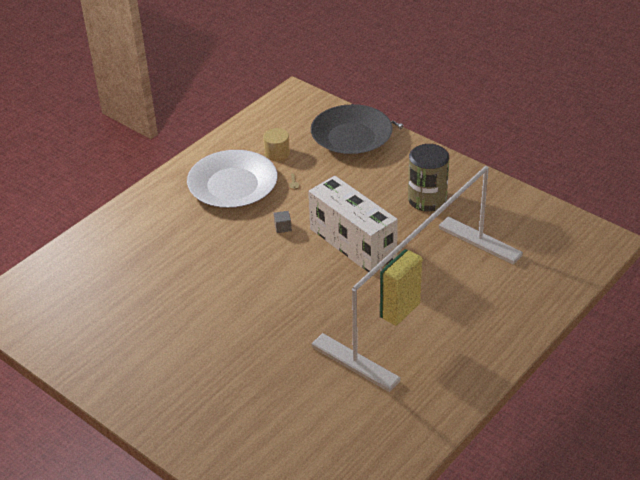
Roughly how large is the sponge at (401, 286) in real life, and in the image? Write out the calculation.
True size: about 11.5 cm
Edge pixels: (401, 253), (401, 322)
Size in the image = 322 - 253 = 69 px
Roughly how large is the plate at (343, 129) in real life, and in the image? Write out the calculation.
True size: about 16.5 cm
Edge pixels: (310, 129), (392, 129)
Size in the image = 392 - 310 = 82 px
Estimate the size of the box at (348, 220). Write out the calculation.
True size: about 18.2 cm
Edge pixels: (309, 191), (390, 251)
Size in the image = sqrt((390 - 309)^2 + (251 - 191)^2) = 101 px
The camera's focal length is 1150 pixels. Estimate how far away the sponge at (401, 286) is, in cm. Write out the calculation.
Depth = focal length * true size / size in the image = 1150 * 11.5 / 69 = 191.7 cm
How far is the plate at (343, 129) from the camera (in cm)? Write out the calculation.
Depth = focal length * true size / size in the image = 1150 * 16.5 / 82 = 231.4 cm
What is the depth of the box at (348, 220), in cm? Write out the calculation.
Depth = focal length * true size / size in the image = 1150 * 18.2 / 101 = 207.2 cm
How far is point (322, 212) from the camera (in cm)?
206.7
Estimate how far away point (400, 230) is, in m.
2.122
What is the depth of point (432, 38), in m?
4.003
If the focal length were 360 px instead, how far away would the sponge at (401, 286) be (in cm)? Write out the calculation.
Depth = focal length * true size / size in the image = 360 * 11.5 / 69 = 60.0 cm
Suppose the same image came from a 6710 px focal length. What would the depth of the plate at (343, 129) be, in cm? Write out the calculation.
Depth = focal length * true size / size in the image = 6710 * 16.5 / 82 = 1350.2 cm
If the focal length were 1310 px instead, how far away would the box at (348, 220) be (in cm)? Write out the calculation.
Depth = focal length * true size / size in the image = 1310 * 18.2 / 101 = 236.1 cm
